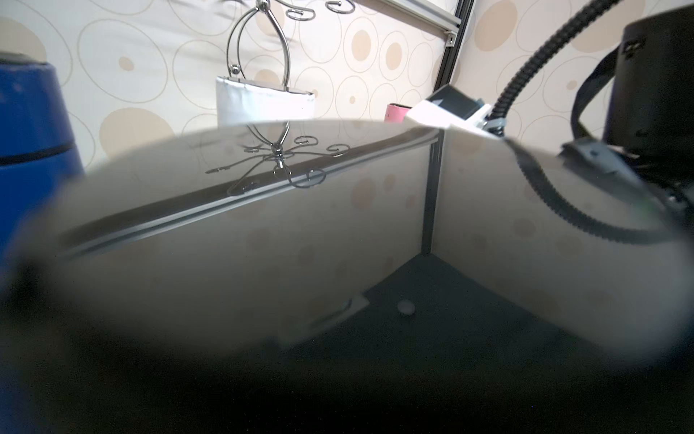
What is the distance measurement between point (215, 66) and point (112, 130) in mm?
195

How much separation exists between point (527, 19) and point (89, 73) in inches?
34.77

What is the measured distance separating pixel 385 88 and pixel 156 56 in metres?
0.509

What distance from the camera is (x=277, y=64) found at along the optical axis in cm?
49.6

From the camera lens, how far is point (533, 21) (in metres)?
0.574

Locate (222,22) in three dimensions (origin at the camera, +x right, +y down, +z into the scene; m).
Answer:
(-0.211, -0.314, 0.418)

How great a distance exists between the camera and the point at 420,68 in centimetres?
70.2

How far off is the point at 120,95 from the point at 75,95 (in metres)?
0.051

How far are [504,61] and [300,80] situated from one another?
1.745 feet

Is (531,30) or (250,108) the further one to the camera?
(531,30)

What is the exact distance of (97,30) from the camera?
0.344m

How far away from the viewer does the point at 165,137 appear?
1.443 ft

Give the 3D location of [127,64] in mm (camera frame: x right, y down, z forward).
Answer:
(-336, -220, 375)

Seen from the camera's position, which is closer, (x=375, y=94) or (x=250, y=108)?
(x=250, y=108)

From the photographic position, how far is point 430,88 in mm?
758

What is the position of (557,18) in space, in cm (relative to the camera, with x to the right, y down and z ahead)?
(47.5, -41.4, 54.0)

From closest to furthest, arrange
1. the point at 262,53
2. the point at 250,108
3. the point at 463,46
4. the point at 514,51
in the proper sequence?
the point at 250,108
the point at 262,53
the point at 514,51
the point at 463,46

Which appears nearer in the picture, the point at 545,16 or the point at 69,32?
the point at 69,32

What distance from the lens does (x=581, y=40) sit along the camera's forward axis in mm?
514

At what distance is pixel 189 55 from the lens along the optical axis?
0.412 metres

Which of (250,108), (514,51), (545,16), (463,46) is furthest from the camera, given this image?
(463,46)

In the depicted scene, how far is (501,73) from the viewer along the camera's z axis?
0.642 m

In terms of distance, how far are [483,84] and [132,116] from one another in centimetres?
81.5
